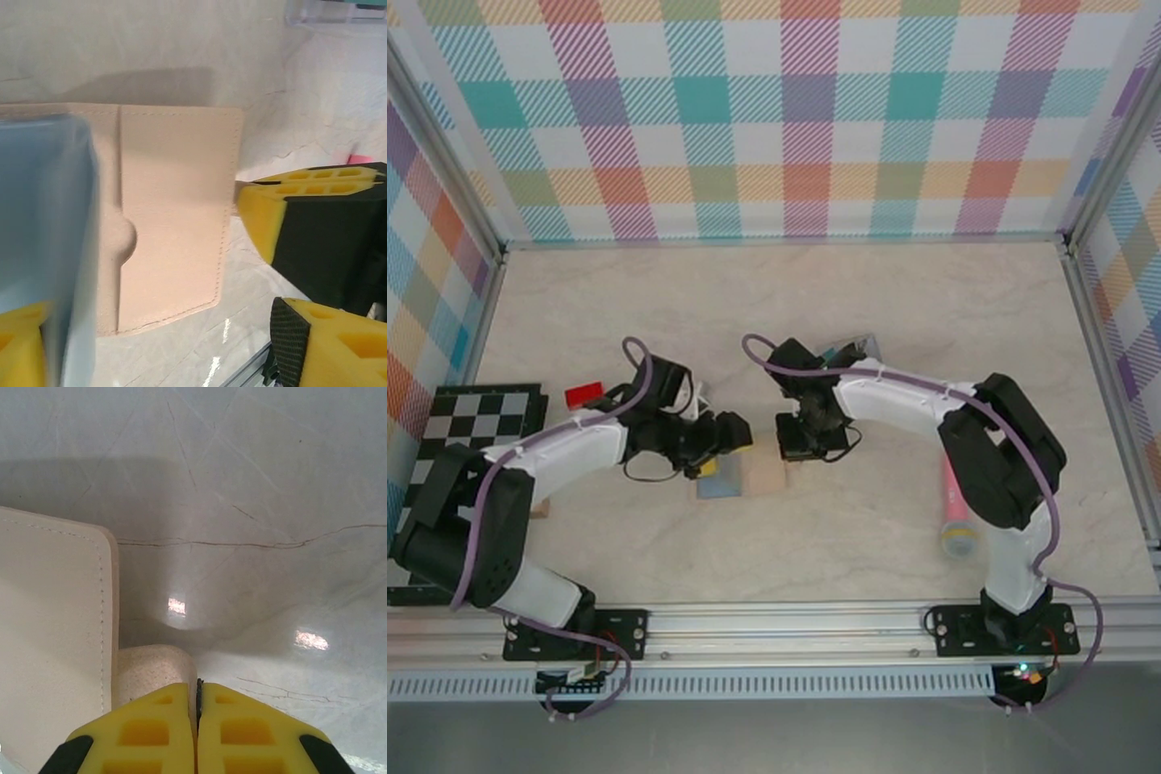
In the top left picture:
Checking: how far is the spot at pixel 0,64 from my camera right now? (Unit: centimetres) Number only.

8.8

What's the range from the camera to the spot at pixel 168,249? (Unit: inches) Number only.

5.8

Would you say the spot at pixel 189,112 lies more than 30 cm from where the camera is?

no

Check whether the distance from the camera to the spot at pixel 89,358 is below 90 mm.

no

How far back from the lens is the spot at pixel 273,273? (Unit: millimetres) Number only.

317

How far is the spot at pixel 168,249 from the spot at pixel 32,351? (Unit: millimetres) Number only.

88

